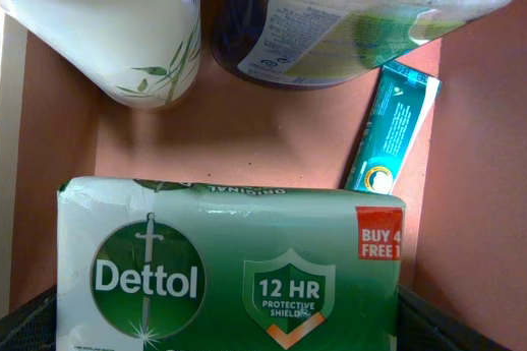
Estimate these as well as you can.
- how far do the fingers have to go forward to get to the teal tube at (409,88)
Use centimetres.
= 11.0
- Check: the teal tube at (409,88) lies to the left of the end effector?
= No.
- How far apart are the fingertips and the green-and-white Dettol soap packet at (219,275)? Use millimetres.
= 25
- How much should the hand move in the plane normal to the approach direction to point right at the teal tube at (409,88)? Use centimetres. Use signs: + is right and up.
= (10.4, 4.1)
